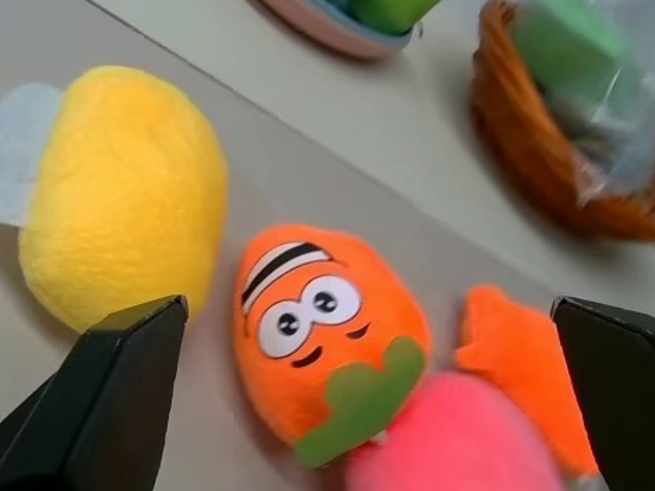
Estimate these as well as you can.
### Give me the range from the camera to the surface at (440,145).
429 millimetres

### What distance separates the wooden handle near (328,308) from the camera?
no wooden handle in this image

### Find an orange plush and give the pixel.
(323,342)

